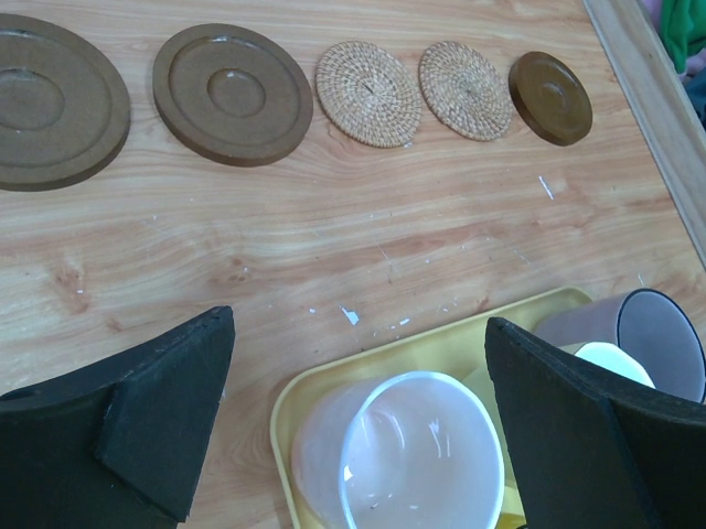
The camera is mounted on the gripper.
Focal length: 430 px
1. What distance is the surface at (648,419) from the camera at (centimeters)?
6.5 cm
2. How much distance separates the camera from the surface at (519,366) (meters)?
0.117 m
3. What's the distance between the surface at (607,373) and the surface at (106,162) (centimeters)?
27.8 cm
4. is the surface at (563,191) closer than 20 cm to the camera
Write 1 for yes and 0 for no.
0
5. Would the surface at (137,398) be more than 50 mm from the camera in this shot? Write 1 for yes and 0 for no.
1
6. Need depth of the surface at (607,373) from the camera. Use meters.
0.094 m
